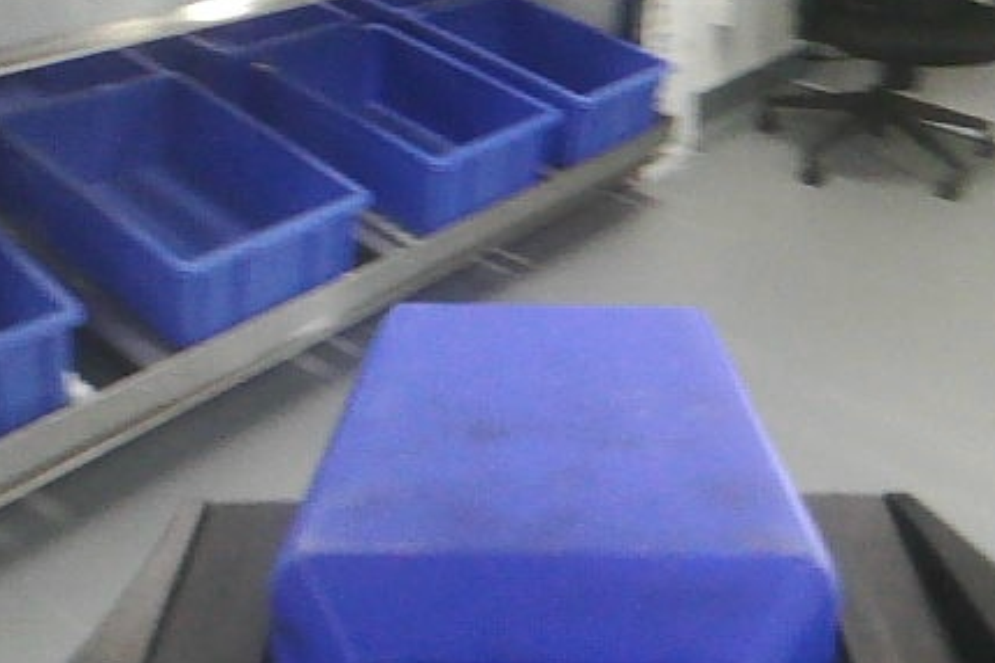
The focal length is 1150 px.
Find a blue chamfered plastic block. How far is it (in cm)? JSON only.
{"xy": [555, 580], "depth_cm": 8.0}
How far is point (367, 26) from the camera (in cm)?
216.2
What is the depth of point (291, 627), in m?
0.08
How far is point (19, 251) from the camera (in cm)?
141.2
